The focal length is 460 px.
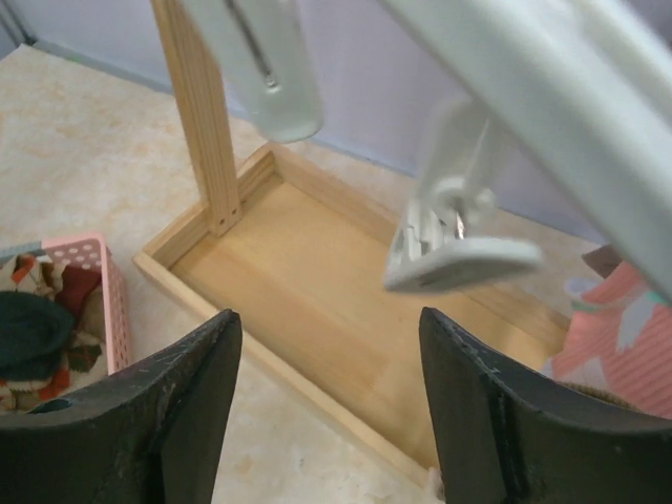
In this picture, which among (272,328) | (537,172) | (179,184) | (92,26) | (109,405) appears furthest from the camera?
(92,26)

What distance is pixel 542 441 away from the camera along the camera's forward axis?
0.209 ft

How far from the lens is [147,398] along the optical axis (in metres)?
0.08

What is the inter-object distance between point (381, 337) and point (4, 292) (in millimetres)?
385

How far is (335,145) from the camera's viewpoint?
0.69 m

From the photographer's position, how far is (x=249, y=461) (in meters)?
0.46

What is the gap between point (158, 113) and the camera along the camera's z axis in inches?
27.82

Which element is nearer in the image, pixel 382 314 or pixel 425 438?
pixel 425 438

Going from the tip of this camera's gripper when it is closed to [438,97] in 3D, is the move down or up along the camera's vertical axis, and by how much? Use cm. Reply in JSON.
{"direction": "up", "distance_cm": 21.2}

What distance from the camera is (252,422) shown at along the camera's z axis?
474mm

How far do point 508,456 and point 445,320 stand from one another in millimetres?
55

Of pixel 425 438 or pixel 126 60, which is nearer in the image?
pixel 425 438

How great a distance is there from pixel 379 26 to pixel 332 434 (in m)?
0.46

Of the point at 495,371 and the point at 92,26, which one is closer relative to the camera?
the point at 495,371

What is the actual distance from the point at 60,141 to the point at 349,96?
1.412ft

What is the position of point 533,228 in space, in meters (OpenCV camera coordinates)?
(0.270, -0.032, 0.613)

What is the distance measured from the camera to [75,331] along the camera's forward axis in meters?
0.47

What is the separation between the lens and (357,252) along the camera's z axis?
1.898 ft

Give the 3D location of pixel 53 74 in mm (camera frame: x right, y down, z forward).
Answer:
(-464, -292, 747)

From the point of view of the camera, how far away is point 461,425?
103 mm

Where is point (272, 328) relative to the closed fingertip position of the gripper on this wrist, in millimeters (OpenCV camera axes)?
(-71, 66, 375)

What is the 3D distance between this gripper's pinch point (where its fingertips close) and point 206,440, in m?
0.05

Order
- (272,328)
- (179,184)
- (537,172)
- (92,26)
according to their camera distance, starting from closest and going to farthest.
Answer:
(272,328)
(537,172)
(179,184)
(92,26)

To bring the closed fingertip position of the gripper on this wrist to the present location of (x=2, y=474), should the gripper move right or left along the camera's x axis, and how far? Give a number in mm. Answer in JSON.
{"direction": "left", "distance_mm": 34}

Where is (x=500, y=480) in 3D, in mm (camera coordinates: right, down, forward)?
(29, 41, 80)

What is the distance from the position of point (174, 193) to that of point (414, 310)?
1.178 ft

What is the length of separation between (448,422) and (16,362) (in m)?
0.43
